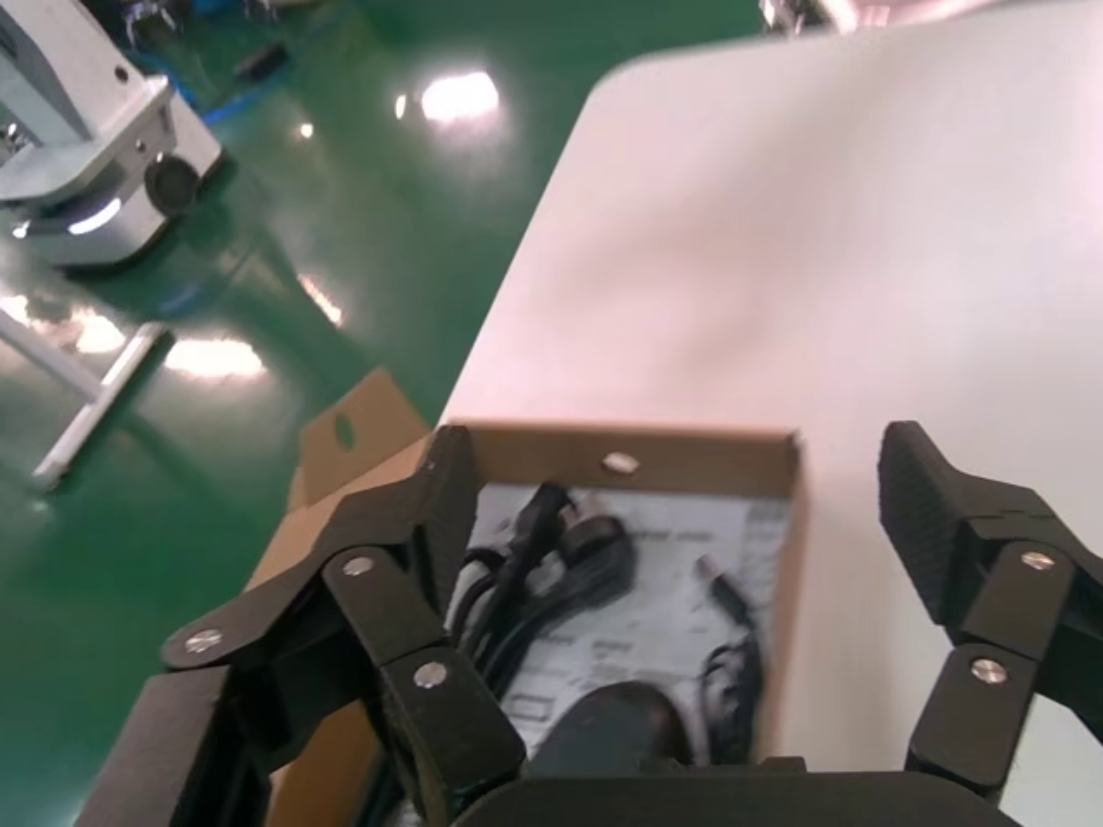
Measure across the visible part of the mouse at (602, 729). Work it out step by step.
True size: about 5.2 cm
Edge pixels: (549, 731), (683, 727)
Size in the image = sqrt((683 - 549)^2 + (731 - 727)^2) = 134 px
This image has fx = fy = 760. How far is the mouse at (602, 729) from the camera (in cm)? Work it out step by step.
Distance = focal length * true size / size in the image = 760 * 5.2 / 134 = 29.5 cm
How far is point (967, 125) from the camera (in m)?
0.487
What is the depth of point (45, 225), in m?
1.987
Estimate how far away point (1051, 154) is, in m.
0.455
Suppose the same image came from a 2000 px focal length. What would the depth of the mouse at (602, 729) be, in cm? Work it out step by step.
Distance = focal length * true size / size in the image = 2000 * 5.2 / 134 = 77.6 cm
